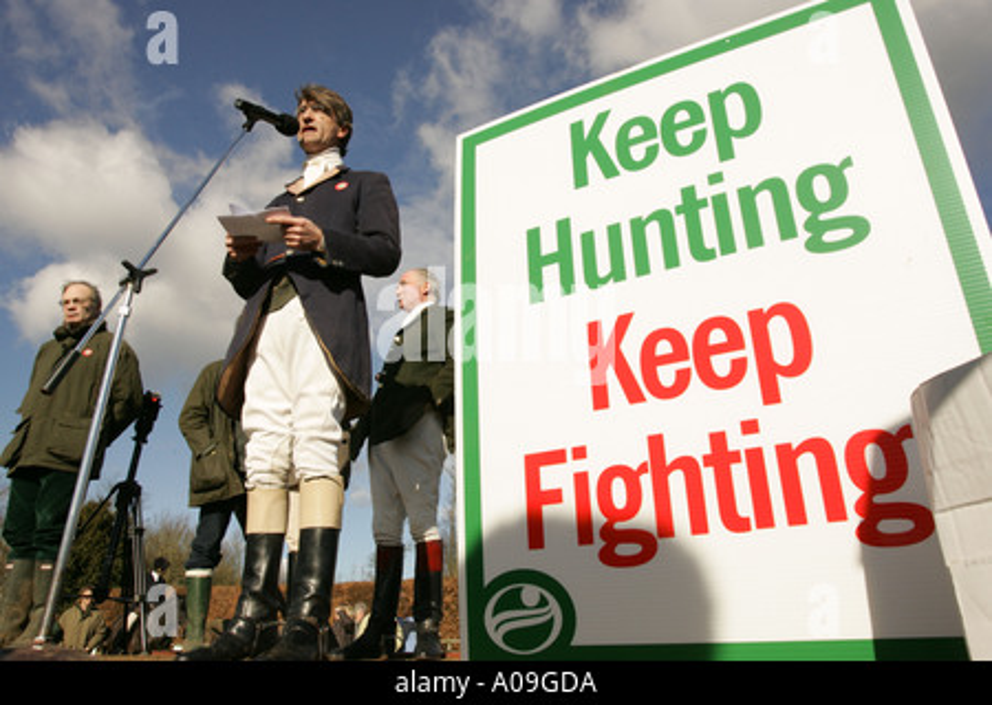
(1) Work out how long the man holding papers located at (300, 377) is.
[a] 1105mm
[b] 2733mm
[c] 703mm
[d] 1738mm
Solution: d
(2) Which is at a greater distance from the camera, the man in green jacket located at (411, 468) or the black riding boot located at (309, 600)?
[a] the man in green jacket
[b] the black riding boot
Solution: a
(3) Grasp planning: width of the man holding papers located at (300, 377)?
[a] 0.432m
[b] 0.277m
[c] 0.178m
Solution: a
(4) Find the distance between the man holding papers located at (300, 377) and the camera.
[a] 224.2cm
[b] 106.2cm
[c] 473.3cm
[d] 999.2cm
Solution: a
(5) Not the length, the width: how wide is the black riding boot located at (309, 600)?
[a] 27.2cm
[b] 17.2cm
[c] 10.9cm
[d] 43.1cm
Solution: c
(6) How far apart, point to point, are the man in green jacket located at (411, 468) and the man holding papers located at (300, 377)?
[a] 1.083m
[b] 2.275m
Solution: a
